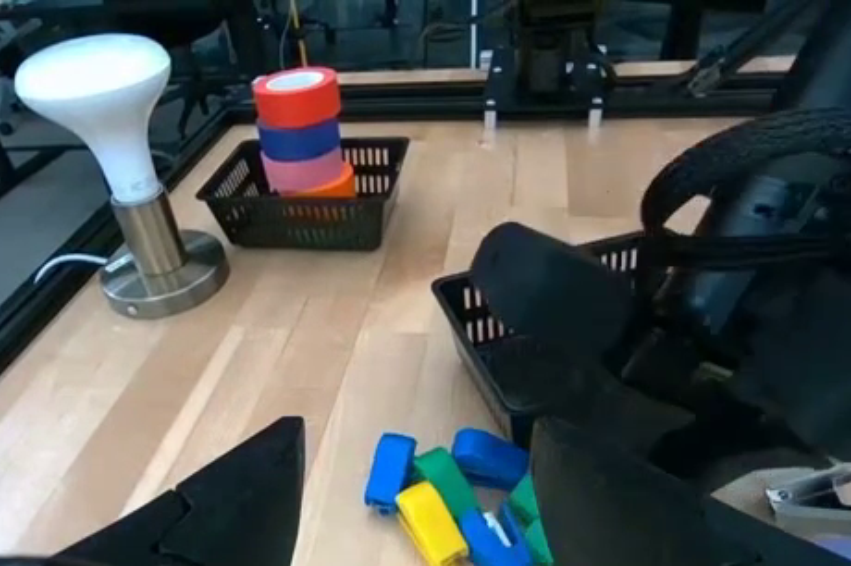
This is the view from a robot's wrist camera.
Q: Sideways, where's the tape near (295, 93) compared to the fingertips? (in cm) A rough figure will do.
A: That's 6 cm to the left.
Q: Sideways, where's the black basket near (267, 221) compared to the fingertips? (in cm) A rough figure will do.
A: That's 9 cm to the left.
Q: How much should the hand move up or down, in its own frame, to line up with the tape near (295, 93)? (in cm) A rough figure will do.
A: You'd move 8 cm up.
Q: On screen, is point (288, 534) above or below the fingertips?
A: Point (288, 534) appears below the fingertips in the image.
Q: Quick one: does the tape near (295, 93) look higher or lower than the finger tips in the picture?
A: In the picture, the tape near (295, 93) appears higher than the finger tips.
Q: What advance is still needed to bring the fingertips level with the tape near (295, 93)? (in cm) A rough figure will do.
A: Looks like 36 cm.
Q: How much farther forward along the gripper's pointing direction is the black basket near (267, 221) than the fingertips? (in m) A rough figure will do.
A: 0.39 m or so.
